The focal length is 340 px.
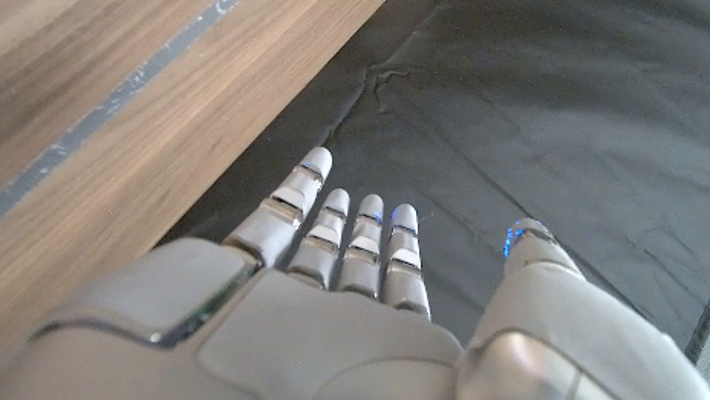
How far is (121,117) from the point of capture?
0.876 feet

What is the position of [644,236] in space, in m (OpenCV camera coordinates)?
(0.549, 0.064, 0.600)

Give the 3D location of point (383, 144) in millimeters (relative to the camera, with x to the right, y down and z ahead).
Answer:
(48, -82, 554)

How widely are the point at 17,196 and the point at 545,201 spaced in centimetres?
65.2

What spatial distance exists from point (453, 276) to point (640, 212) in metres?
0.398

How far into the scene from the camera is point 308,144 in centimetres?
53.8

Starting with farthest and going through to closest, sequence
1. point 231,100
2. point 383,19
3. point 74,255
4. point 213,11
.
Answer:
point 383,19 > point 231,100 > point 74,255 > point 213,11

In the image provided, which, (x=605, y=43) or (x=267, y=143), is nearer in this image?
(x=267, y=143)

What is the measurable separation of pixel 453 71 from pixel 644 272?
49.5cm

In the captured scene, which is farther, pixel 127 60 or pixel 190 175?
pixel 190 175

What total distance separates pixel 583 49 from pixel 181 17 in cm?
71.8

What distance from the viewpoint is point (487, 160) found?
57.5 cm

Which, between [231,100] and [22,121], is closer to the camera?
[22,121]

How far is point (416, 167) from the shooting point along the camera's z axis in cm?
55.5

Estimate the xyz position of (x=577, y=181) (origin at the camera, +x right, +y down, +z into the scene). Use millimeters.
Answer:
(409, -31, 594)

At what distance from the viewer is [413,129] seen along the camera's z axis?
0.566m

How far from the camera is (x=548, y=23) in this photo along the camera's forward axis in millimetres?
655

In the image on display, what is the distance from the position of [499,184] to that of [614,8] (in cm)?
47.3

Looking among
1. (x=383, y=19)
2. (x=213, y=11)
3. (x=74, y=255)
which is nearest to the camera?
(x=213, y=11)

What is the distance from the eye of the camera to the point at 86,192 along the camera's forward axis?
0.289m

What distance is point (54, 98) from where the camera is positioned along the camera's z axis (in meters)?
0.213

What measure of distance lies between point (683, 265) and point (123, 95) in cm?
88.8

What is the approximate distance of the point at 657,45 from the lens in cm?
68.9
